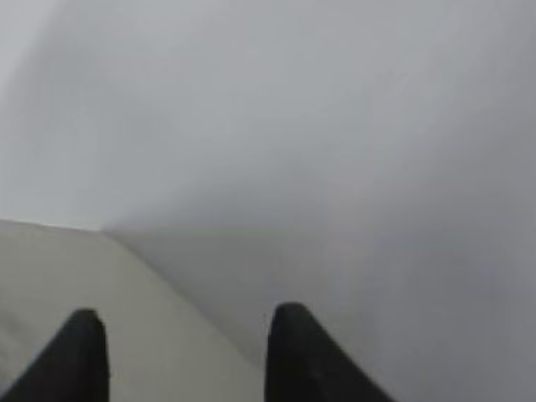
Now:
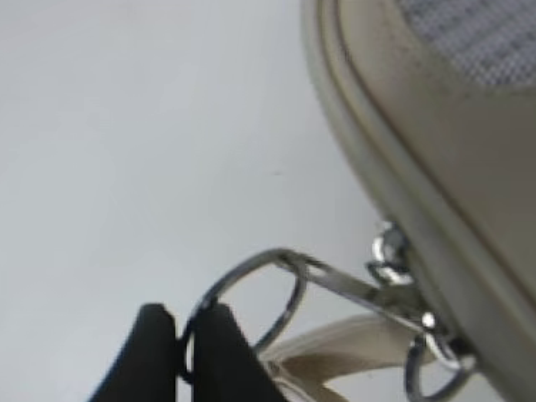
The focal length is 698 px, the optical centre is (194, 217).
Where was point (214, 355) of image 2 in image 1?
on the gripper
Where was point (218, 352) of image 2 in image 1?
on the gripper
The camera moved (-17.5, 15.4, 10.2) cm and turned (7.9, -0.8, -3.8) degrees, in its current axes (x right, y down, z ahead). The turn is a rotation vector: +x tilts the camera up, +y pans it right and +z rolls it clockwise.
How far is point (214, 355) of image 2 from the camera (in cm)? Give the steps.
Match in image 1: it moves with the camera, so can't triangulate
Depth by eye: about 9.8 cm
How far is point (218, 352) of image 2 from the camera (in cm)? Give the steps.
Match in image 1: it moves with the camera, so can't triangulate
Depth by eye: about 9.9 cm
